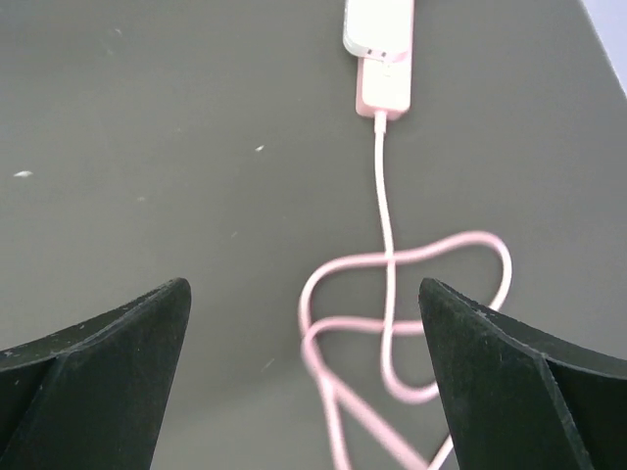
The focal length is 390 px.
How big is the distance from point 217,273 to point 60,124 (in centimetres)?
17.6

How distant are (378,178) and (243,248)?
0.443 ft

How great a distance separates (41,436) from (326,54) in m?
0.36

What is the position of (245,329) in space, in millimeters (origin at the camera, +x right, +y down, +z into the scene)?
(-55, 74, 313)

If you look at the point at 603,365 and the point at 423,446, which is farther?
the point at 423,446

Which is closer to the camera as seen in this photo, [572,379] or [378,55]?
[572,379]

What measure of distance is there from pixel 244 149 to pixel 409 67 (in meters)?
0.16

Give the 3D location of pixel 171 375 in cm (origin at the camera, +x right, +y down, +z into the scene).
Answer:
(-4.9, 4.8, 13.2)

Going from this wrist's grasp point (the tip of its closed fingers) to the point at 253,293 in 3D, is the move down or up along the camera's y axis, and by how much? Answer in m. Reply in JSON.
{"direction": "down", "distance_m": 0.025}

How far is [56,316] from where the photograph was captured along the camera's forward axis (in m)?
0.29

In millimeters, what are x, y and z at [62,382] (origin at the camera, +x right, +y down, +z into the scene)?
(-48, 28, 73)

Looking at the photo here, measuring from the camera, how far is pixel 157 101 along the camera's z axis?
32.5 cm

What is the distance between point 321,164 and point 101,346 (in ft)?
0.91

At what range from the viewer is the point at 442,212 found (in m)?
0.36

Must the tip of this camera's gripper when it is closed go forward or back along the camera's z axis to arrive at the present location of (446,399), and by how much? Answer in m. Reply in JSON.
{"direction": "back", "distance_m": 0.026}

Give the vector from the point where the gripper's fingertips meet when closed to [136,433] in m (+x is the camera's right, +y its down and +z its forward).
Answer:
(-0.045, 0.034, -0.044)

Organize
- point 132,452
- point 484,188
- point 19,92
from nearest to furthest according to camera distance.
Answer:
point 132,452, point 19,92, point 484,188

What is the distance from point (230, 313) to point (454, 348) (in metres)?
0.23

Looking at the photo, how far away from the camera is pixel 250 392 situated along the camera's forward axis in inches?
12.08

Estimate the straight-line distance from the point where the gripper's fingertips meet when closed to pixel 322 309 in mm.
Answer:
182

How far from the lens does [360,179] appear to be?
1.142ft

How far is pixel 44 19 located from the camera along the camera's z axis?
31.7cm

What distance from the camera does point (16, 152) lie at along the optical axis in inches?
11.81

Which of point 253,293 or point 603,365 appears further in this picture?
point 253,293

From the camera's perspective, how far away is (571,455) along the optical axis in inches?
2.58

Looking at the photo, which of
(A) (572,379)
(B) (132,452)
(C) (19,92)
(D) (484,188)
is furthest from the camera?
(D) (484,188)

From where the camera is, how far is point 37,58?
31.2 cm
